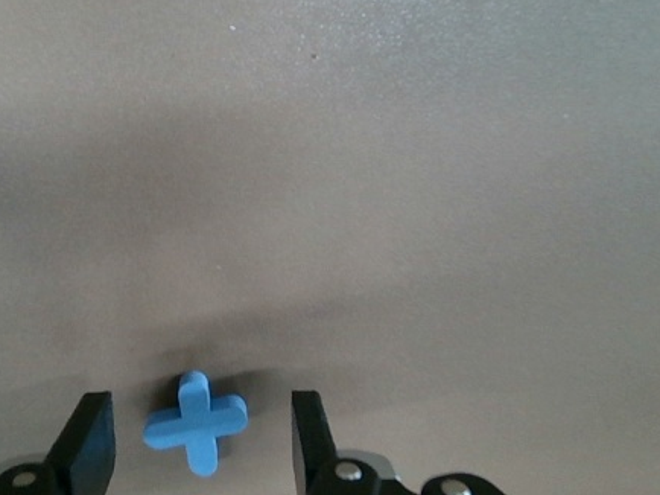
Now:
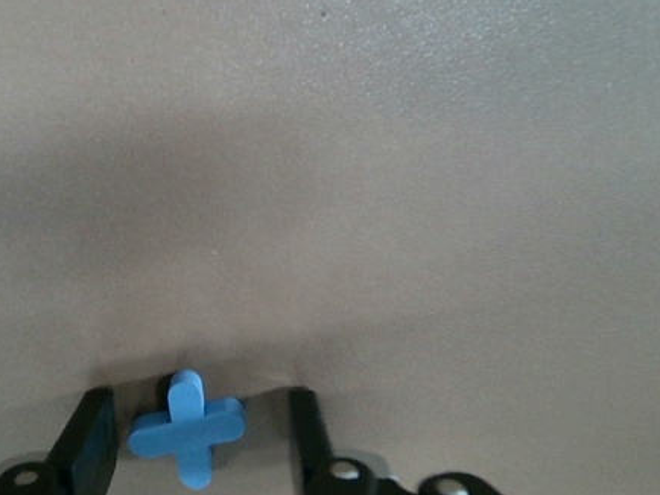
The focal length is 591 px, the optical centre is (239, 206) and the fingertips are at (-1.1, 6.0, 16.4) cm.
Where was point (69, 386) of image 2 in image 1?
[72, 367]
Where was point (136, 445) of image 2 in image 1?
[148, 437]
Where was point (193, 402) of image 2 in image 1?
[201, 400]
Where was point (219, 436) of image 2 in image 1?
[225, 429]
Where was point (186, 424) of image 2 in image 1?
[194, 419]
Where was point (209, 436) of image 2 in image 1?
[215, 429]
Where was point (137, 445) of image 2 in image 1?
[149, 438]
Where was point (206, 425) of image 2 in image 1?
[212, 420]
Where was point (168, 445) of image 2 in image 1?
[178, 437]
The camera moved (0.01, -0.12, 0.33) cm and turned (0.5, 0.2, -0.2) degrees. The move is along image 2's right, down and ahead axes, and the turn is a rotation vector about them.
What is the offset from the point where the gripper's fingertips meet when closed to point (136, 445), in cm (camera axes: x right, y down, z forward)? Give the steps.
In image 1: (148, 437)
Lens distortion: small
With the camera's turn undone = (148, 437) rotated by (-0.5, -0.2, 0.2) degrees = (145, 443)
Disparity in x = 145 − 136 = 9 px, too small to triangulate
Depth by eye ≈ 14.9 cm
Right of the camera = (x − centre x) × depth / focal length = (136 − 239) × 14.9 / 591 = -2.6 cm
Down from the camera = (y − centre y) × depth / focal length = (445 − 206) × 14.9 / 591 = 6.0 cm
Offset = (right, down, depth) − fingertips = (-2.6, 6.0, 14.9) − (-1.1, 6.0, 16.4) = (-1.5, 0.0, -1.5) cm
Would closing now pinch that exact spot? yes
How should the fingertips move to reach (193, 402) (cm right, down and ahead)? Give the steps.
In image 1: (201, 400)
Lens distortion: small
With the camera's turn undone = (201, 400) rotated by (-0.5, -0.2, 0.2) degrees = (198, 406)
Disparity in x = 198 − 193 = 5 px, too small to triangulate
Depth by eye ≈ 14.8 cm
Right of the camera = (x − centre x) × depth / focal length = (193 − 239) × 14.8 / 591 = -1.2 cm
Down from the camera = (y − centre y) × depth / focal length = (402 − 206) × 14.8 / 591 = 4.9 cm
Offset = (right, down, depth) − fingertips = (-1.2, 4.9, 14.8) − (-1.1, 6.0, 16.4) = (-0.1, -1.1, -1.6) cm
Would closing now pinch that exact spot? maybe
